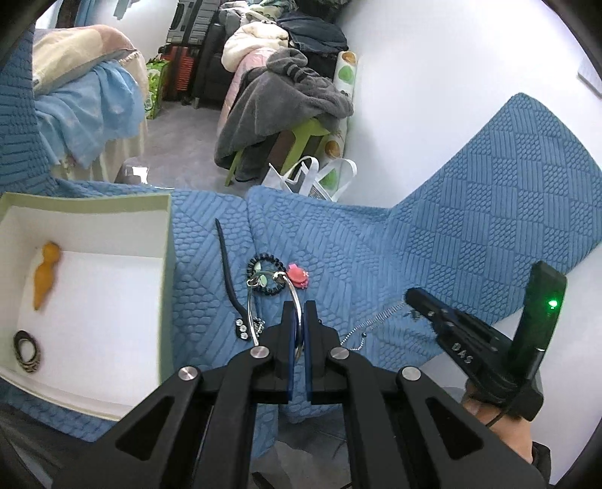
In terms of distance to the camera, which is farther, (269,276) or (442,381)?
(442,381)

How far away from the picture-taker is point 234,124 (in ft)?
2.463

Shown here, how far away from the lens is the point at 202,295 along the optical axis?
24.7 cm

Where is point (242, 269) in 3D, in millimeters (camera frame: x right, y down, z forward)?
(-70, 26, 285)

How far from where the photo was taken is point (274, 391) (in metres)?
0.065

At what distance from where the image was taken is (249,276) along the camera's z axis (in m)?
0.275

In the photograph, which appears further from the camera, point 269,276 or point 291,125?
point 291,125

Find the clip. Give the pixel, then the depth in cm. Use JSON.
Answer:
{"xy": [297, 277], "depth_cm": 29.9}

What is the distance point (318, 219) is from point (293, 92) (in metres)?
0.451

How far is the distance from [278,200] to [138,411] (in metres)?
0.374

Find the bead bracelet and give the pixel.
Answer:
(265, 277)

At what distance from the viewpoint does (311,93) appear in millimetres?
590

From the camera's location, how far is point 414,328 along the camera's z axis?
0.367 meters

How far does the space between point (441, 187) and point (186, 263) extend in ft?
1.650

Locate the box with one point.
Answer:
(166, 263)

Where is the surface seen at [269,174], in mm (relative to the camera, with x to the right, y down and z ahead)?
(-88, -224, 672)

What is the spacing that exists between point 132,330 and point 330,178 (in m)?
0.803

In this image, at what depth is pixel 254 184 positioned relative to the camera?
100.3 cm

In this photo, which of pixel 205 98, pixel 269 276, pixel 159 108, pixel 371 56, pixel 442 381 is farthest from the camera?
pixel 205 98

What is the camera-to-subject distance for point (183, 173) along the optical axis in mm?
897
